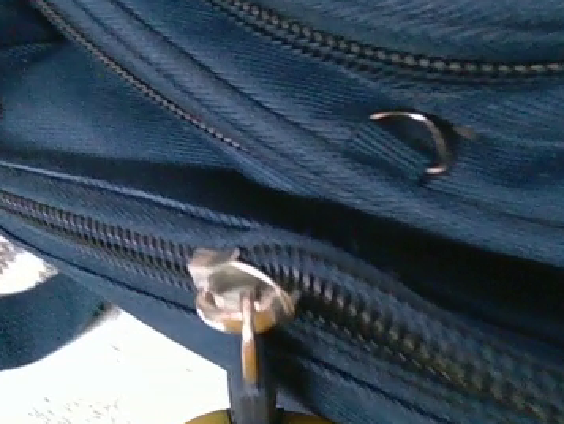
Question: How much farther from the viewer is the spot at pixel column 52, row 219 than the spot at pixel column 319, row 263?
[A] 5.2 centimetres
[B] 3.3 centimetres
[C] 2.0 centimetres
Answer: [C] 2.0 centimetres

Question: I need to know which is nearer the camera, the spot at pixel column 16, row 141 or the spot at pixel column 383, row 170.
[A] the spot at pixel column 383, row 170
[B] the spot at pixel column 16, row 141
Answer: [A] the spot at pixel column 383, row 170

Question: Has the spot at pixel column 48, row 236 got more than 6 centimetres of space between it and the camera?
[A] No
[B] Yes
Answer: [B] Yes

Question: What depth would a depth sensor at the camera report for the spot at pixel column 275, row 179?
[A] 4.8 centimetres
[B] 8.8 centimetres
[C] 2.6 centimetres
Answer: [B] 8.8 centimetres

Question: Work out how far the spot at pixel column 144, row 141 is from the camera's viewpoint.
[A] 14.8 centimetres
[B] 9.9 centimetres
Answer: [B] 9.9 centimetres

